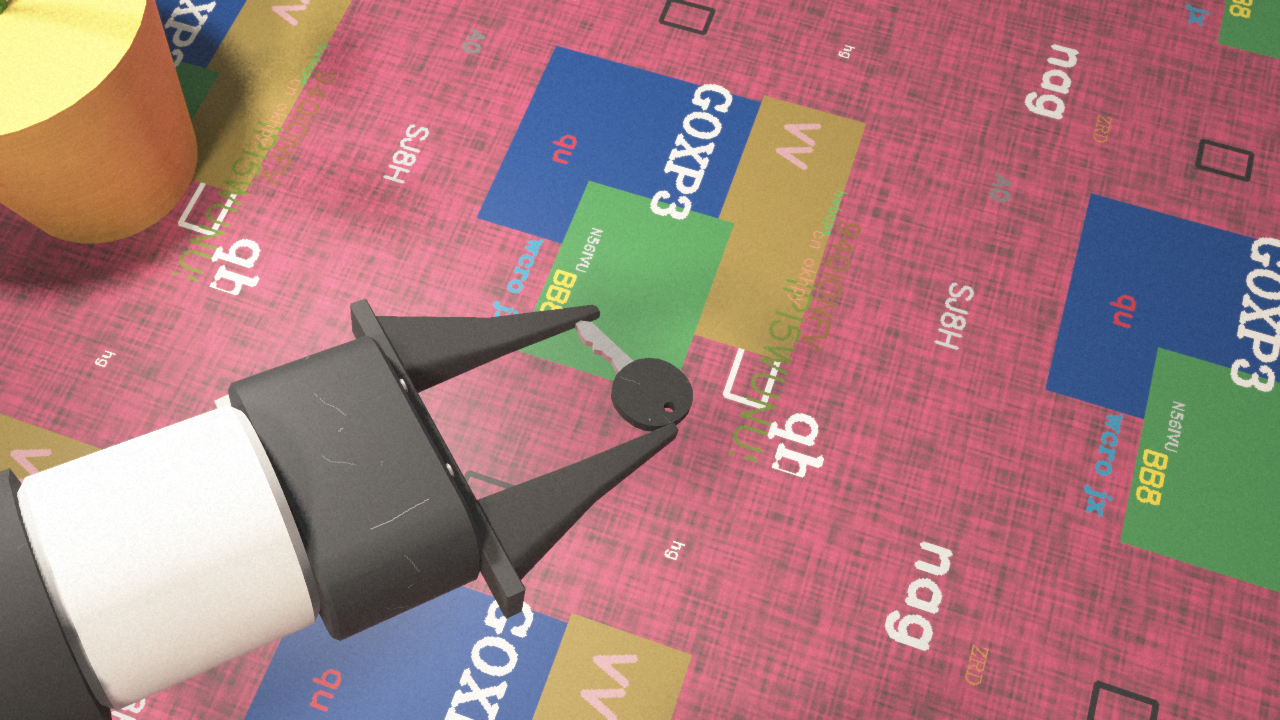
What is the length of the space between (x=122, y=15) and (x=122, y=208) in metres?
0.112

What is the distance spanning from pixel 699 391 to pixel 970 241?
0.554 ft

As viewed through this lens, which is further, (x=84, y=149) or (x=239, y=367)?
(x=239, y=367)

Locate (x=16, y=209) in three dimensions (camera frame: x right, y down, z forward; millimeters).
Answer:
(-315, -76, 612)

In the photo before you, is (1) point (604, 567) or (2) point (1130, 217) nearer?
(1) point (604, 567)

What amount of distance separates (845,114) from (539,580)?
30.9 centimetres

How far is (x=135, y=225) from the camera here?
64.6 centimetres

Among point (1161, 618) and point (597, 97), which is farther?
point (597, 97)

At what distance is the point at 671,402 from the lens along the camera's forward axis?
407 millimetres

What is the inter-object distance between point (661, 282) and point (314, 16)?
0.269 metres

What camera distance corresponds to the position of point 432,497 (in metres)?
0.354

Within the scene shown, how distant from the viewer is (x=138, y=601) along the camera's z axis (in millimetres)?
318

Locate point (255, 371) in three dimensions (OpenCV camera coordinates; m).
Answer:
(-0.197, 0.006, 0.620)

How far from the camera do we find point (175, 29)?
0.709 meters

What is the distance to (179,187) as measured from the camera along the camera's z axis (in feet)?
2.147

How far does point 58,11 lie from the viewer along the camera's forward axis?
553 millimetres

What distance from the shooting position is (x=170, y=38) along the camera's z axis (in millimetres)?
707
